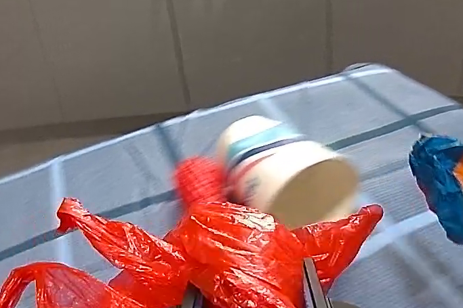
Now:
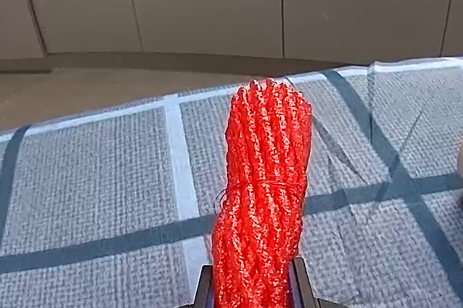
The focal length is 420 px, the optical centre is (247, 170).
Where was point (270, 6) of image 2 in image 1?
[171, 65]
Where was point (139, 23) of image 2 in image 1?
[61, 96]
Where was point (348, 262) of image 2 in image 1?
hidden
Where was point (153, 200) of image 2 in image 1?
[47, 219]
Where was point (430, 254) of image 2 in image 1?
hidden
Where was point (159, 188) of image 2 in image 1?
[50, 211]
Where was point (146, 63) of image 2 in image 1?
[72, 132]
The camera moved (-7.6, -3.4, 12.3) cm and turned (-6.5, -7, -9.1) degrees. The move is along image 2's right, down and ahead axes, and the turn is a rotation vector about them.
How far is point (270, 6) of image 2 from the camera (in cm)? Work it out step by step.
Match in image 1: (171, 65)
Lens distortion: too large to triangulate
Estimated depth ≈ 101.7 cm
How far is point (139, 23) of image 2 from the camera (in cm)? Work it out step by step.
Match in image 1: (61, 96)
Lens distortion: too large to triangulate
Estimated depth ≈ 113.3 cm
